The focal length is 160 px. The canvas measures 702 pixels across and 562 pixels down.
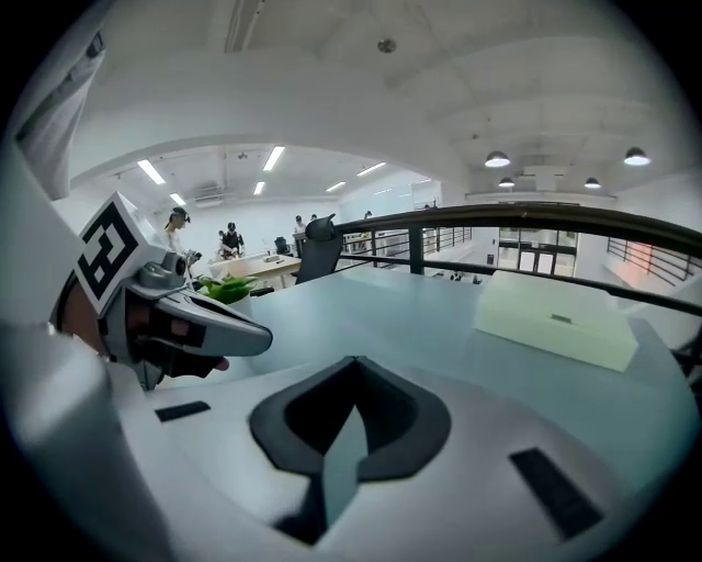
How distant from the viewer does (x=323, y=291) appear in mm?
587

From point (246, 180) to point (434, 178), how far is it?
18.761 feet

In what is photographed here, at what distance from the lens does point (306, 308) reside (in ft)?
1.520

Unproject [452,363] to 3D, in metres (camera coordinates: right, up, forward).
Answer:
(0.144, -0.129, 0.212)

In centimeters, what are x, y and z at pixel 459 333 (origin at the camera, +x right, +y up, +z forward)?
(19.2, -10.3, 27.4)

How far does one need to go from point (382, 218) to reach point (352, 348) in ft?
2.243

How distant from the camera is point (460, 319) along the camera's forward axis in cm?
31.1

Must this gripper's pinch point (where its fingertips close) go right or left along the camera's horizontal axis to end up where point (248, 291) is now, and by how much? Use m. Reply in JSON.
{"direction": "left", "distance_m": 0.246}

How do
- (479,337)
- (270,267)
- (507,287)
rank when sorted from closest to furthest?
(479,337)
(507,287)
(270,267)

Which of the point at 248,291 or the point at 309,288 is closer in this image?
the point at 248,291

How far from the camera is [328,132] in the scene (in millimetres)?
1780

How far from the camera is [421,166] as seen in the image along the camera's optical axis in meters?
3.056

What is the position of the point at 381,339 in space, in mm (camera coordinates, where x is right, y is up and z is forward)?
(46, -116, 298)

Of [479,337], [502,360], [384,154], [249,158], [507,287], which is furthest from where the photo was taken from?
[249,158]

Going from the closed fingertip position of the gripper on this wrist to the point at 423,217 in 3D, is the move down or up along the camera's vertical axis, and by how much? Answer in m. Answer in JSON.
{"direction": "up", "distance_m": 0.301}

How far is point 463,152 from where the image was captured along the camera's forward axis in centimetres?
343.0

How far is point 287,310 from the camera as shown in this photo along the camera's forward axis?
470 millimetres

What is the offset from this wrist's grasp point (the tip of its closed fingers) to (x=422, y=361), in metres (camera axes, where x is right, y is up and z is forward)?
(0.109, -0.076, 0.124)

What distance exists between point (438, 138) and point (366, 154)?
2.433 m

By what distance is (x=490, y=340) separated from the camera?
0.766 ft

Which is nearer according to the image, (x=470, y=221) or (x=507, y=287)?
(x=507, y=287)

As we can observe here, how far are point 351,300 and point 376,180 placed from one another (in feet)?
19.435

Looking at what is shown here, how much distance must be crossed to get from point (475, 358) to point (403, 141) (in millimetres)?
3658

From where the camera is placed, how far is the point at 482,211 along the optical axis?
45.4 cm

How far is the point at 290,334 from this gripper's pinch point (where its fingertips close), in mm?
289

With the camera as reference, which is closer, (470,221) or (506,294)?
(506,294)

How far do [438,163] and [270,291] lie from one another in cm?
452.0
